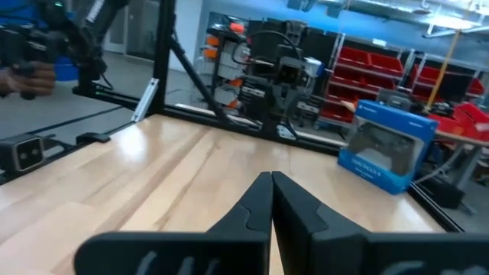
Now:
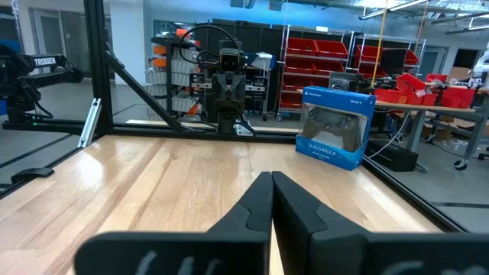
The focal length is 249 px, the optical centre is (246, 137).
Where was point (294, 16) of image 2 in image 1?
[351, 25]
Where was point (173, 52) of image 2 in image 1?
[224, 45]
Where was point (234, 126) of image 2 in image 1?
[278, 127]
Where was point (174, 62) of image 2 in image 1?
[224, 54]
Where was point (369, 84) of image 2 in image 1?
[422, 108]
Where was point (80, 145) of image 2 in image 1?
[133, 119]
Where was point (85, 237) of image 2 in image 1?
[133, 206]
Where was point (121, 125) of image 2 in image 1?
[171, 107]
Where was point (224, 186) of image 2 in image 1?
hidden
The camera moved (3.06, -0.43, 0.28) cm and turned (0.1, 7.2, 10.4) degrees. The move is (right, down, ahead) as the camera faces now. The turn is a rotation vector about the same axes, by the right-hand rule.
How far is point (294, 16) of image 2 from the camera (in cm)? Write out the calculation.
Same point in image 1: (351, 25)
Lens distortion: small
Corrected for the turn = (351, 25) rotated by (-0.1, -7.2, -10.4) degrees = (295, 16)
Shift in x = 295 − 294 = 1 px, too small to triangulate
Depth by eye ≈ 436.7 cm
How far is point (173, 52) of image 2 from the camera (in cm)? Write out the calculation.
Same point in image 1: (224, 45)
Lens distortion: small
Corrected for the turn = (224, 45) rotated by (-0.1, -7.2, -10.4) degrees = (175, 52)
Shift in x = 175 − 173 = 2 px, too small to triangulate
Depth by eye ≈ 233.4 cm
